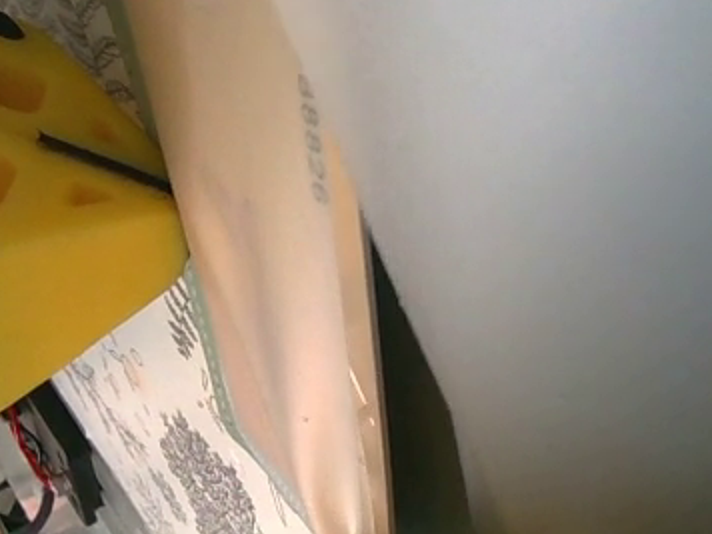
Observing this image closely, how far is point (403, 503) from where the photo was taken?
0.099 m

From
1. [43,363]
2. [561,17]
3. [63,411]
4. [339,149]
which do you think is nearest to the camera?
[561,17]

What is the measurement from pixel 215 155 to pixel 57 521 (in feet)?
1.534

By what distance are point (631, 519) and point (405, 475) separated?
3.4 cm

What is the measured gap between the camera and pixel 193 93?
0.307 feet

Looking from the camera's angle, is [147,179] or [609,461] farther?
[147,179]

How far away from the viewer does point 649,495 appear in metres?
0.063

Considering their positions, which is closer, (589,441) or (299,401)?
(589,441)

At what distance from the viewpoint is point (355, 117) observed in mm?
72

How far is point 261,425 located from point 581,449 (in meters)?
0.061

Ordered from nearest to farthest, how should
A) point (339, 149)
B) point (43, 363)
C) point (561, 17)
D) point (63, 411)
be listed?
point (561, 17), point (339, 149), point (43, 363), point (63, 411)

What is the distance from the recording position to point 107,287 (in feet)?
0.364

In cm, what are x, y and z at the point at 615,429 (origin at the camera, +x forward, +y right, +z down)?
(6.3, 2.1, 1.3)

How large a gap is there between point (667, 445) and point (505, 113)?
0.029 metres

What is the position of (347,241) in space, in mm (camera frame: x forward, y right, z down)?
(74, -1, -2)

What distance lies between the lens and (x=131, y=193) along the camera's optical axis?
0.109 m

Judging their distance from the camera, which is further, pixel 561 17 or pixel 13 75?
pixel 13 75

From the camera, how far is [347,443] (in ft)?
0.277

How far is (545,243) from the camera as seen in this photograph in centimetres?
6.2

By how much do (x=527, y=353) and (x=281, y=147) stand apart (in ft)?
0.106

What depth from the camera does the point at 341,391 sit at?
82 millimetres

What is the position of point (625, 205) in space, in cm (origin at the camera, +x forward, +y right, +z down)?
(5.4, 1.9, -0.4)
